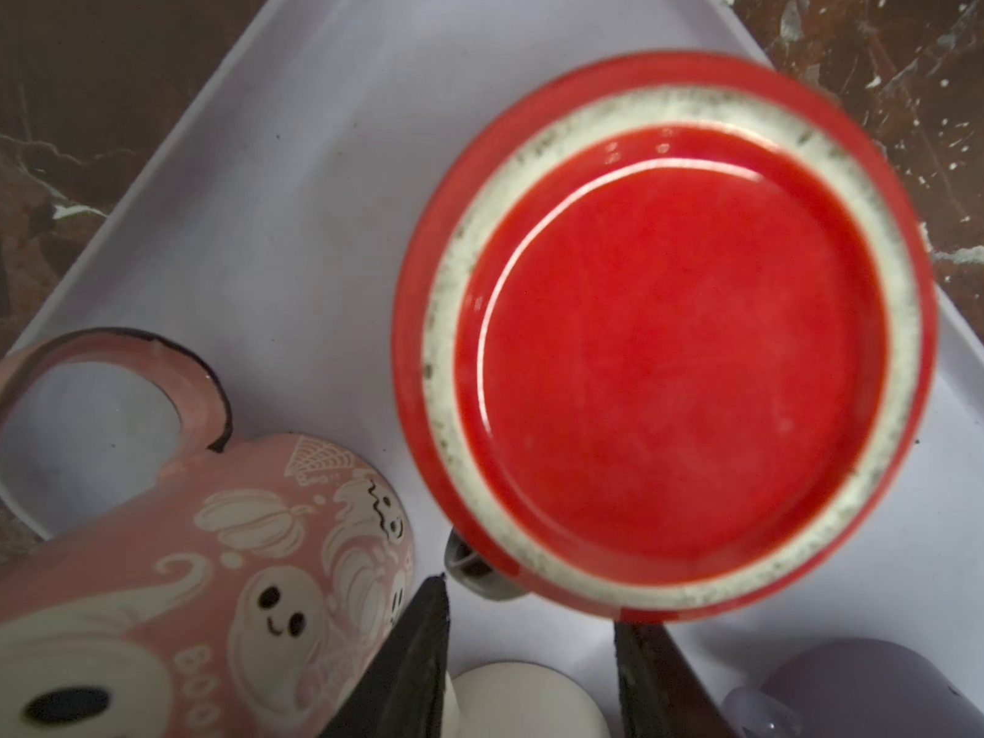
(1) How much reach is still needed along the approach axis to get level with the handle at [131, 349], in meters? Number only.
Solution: 0.049
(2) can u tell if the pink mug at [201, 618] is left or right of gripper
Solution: left
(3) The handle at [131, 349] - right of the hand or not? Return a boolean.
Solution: False
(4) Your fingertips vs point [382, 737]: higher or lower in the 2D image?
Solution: Higher
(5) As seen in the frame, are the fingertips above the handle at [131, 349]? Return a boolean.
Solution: False
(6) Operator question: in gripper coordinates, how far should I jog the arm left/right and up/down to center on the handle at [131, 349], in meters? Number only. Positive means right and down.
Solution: -0.116, -0.039
